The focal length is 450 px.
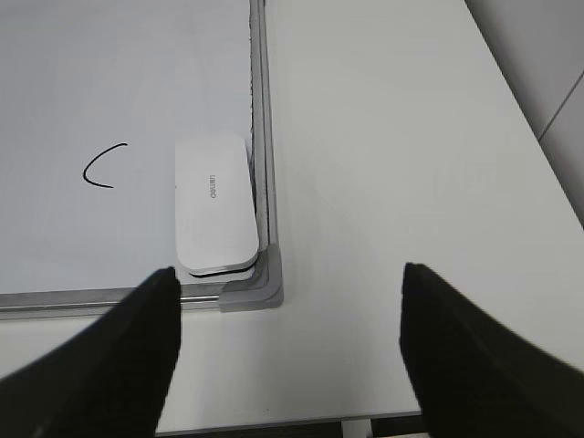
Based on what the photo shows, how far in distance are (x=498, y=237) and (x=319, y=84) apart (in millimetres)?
240

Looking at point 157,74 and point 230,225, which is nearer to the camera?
point 230,225

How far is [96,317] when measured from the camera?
330mm

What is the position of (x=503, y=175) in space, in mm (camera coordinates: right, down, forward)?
(193, -25, 415)

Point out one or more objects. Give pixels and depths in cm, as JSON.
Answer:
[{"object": "white table", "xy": [391, 165], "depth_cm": 42.1}]

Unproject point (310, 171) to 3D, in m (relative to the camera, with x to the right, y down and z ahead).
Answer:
(0.015, -0.029, 0.414)

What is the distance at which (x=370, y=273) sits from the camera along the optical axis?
13.93 inches

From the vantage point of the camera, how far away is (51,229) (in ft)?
1.20

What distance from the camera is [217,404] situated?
29.7 cm

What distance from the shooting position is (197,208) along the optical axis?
354 mm

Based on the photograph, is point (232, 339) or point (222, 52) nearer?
point (232, 339)

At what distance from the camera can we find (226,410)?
295mm

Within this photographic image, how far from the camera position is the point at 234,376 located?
30.7cm

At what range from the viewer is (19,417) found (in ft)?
0.20

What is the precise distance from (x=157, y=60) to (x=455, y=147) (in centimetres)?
33.0

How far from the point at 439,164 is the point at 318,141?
117mm

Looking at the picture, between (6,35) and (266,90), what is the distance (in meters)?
0.32

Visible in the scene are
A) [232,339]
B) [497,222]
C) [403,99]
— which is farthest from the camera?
[403,99]
